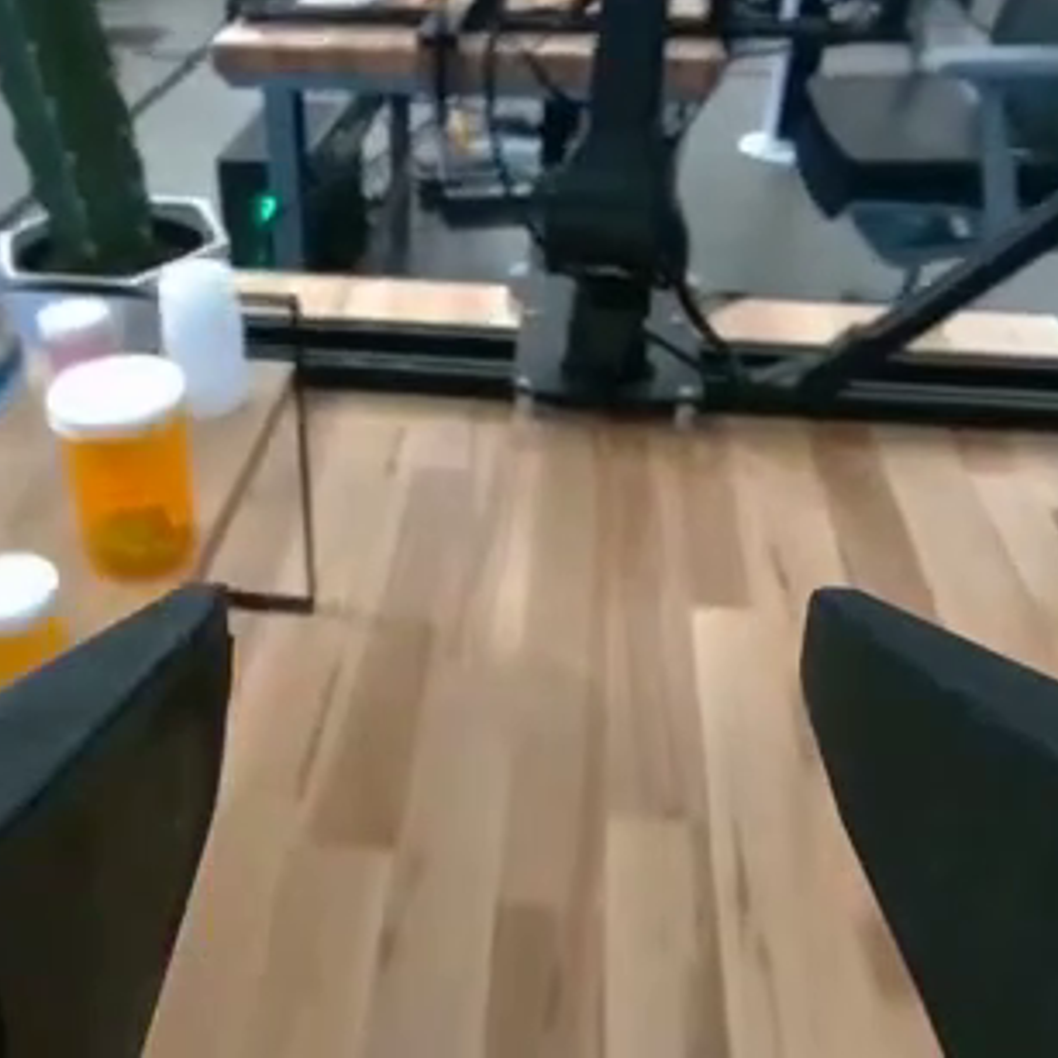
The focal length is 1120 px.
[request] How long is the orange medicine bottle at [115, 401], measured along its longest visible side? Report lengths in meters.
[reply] 0.076
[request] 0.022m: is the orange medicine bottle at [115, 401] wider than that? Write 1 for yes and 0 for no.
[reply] 1
